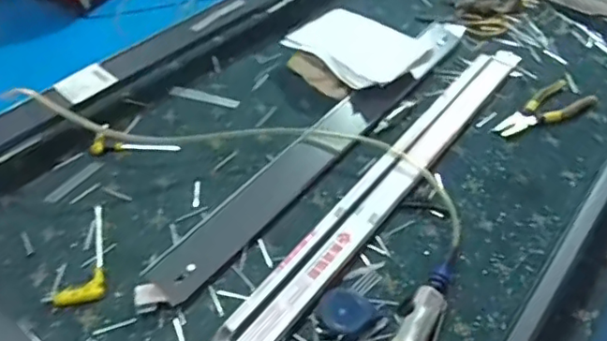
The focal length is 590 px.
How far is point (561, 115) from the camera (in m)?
0.99
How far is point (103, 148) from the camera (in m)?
0.94
